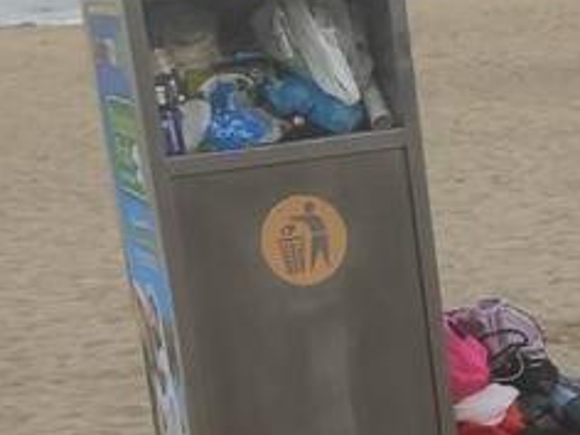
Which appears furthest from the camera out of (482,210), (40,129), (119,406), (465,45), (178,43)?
(465,45)

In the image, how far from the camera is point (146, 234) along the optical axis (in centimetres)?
390

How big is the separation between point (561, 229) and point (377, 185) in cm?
594

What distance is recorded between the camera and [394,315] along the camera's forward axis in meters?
3.88

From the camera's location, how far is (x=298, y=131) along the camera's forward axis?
3.81 meters

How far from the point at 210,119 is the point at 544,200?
7.10m

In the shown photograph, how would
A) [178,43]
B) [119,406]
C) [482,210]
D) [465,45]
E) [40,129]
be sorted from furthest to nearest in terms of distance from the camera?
1. [465,45]
2. [40,129]
3. [482,210]
4. [119,406]
5. [178,43]

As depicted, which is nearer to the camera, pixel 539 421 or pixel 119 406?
pixel 539 421

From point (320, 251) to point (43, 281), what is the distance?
575cm

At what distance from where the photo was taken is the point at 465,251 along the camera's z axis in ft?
30.1

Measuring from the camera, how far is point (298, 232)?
149 inches

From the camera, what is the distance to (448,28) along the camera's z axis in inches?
990

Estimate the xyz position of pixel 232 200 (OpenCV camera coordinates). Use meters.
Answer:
(-0.13, -0.04, 3.74)

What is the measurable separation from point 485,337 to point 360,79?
32.5 inches

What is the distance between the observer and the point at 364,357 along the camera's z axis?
12.7 ft

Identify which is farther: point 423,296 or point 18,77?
point 18,77

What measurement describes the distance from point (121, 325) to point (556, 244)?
2.60 meters

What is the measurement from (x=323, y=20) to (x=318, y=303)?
2.15ft

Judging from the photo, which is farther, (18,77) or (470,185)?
(18,77)

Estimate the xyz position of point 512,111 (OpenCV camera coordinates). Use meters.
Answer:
(2.04, -0.97, 15.06)

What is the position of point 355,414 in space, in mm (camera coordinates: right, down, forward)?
(154, 465, 3880)

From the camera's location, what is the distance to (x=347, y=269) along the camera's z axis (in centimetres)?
383

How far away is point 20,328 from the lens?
8219 millimetres
